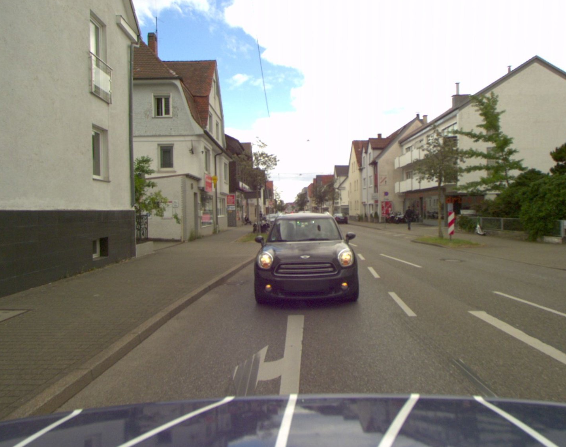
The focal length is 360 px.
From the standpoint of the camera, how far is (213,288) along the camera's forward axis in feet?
25.7

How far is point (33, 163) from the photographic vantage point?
720 cm

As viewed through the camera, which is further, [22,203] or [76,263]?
[76,263]

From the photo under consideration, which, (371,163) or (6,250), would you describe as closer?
(6,250)

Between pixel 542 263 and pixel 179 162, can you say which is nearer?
pixel 542 263

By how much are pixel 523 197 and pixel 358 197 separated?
121ft

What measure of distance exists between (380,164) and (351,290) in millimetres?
37716

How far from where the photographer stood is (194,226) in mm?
19759

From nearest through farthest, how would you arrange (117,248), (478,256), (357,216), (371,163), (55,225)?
(55,225)
(117,248)
(478,256)
(371,163)
(357,216)

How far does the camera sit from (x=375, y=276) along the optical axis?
29.7 ft

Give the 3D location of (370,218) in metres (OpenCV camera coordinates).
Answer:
(11.61, -0.64, 46.89)

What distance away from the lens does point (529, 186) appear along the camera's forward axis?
1633 centimetres

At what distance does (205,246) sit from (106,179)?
751cm

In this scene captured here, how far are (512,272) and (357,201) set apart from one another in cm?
4565

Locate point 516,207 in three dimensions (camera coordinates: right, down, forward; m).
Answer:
(10.91, -0.73, 16.34)

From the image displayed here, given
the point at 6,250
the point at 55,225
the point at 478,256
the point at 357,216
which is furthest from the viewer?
the point at 357,216

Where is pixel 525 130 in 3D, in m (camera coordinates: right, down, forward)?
(18.40, -7.03, 26.48)

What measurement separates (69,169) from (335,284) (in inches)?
261

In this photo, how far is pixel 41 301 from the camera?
22.2ft

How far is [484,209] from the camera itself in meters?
21.1

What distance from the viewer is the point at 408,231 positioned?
27.0 metres

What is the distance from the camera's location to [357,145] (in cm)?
5382

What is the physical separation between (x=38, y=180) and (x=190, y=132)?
13.9 metres
